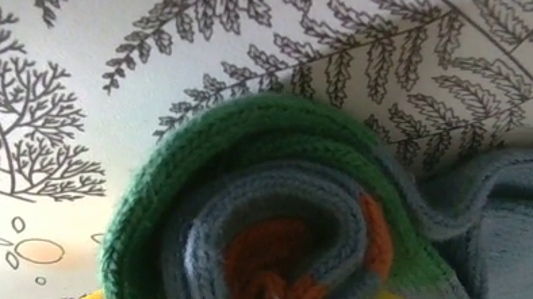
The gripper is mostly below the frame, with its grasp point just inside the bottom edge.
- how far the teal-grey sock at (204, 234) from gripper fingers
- About 3.3 cm
